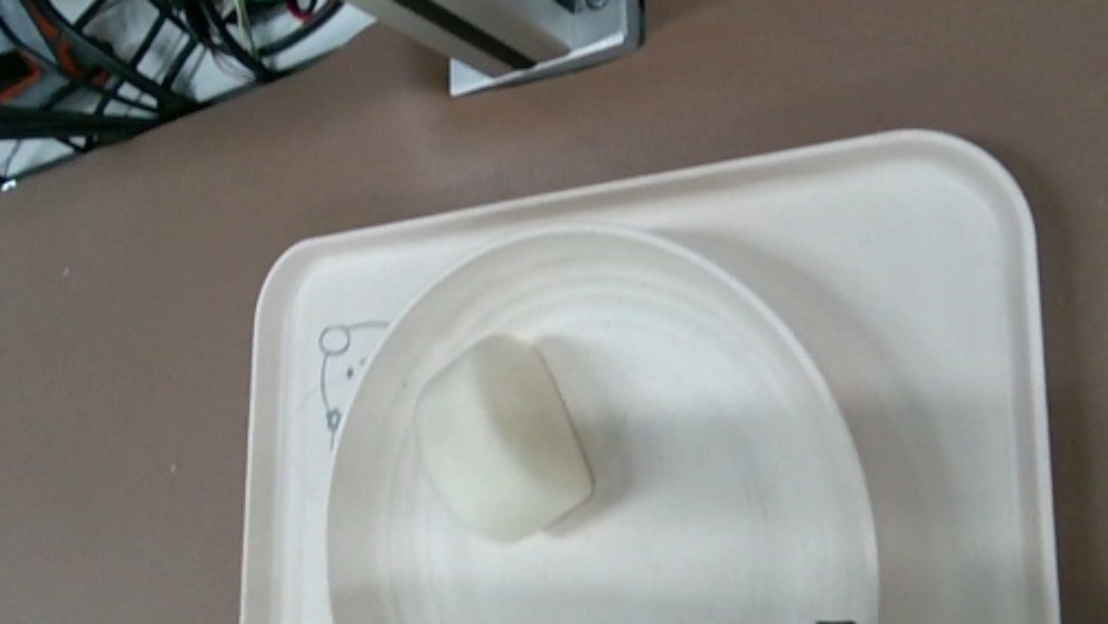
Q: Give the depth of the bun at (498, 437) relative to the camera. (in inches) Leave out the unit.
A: 10.2
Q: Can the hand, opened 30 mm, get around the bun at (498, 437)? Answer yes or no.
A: No
